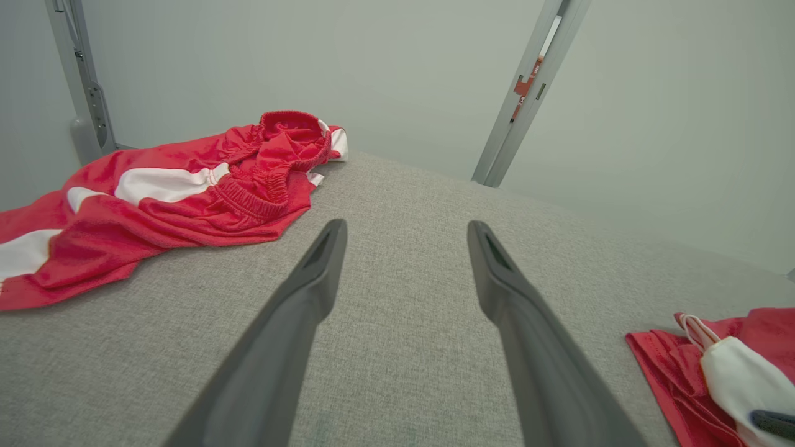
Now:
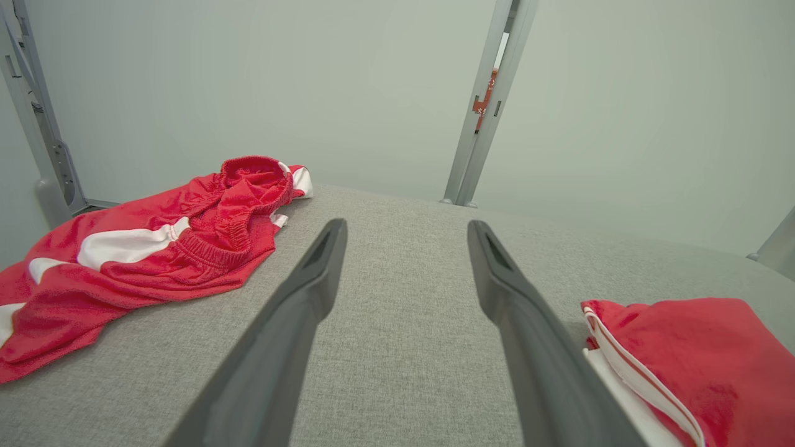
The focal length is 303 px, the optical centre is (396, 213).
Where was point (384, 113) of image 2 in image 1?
[422, 84]
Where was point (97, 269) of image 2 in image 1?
[135, 204]
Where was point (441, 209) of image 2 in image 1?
[475, 188]
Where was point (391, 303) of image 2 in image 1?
[426, 274]
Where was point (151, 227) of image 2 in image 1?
[190, 169]
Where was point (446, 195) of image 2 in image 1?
[476, 172]
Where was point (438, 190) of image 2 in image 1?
[469, 166]
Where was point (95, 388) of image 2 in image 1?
[128, 323]
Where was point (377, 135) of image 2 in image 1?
[411, 107]
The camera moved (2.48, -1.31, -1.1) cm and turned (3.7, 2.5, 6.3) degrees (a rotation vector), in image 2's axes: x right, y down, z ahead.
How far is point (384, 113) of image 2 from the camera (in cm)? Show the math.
Same point in image 1: (422, 84)
Lens distortion: small
Corrected for the turn = (422, 84) rotated by (-3.7, -2.5, -6.3) degrees = (395, 105)
Shift in x = 395 - 384 = 11 px
Pixels from centre = 395 - 396 = -1 px
Depth = (focal length × move right - pixels from centre × move ahead) / shift = (303 × 2.48 - (-1) × (-1.1)) / 11 = (751.44 - 1.1) / 11 = 750.34 / 11 = 68.2 cm
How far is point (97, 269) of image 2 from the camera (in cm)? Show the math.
Same point in image 1: (135, 204)
Lens distortion: too large to triangulate
Estimated depth ≈ 21.1 cm
